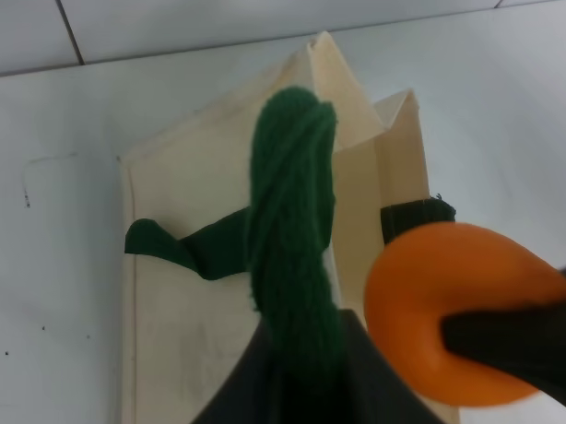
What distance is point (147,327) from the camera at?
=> about 40.0 cm
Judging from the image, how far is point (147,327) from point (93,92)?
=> about 19.3 cm
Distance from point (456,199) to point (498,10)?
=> about 19.1 cm
